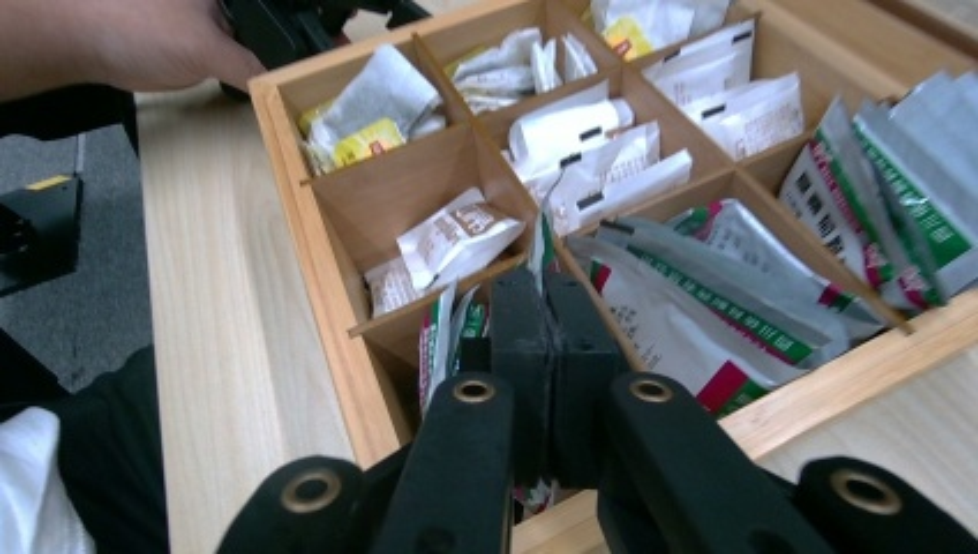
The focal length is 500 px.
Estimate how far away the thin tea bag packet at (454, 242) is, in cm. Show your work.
Actual span ≈ 4.1 cm
Edges: (412, 272), (497, 213)
Span in the image = √((497 - 412)² + (272 - 213)²) = 103 px
Distance = focal length × actual span / span in the image = 500 × 4.1 / 103 = 19.9 cm
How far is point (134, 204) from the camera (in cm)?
116.4
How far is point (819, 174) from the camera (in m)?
0.167
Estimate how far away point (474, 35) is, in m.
0.246
